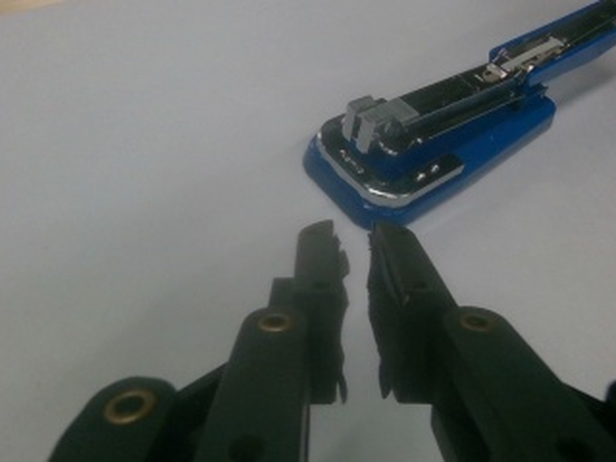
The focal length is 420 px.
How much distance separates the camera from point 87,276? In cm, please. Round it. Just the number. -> 15
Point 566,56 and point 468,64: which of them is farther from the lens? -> point 468,64
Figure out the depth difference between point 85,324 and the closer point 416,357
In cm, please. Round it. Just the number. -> 6
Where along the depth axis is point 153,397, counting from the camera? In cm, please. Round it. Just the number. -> 6
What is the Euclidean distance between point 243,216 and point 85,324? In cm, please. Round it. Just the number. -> 7
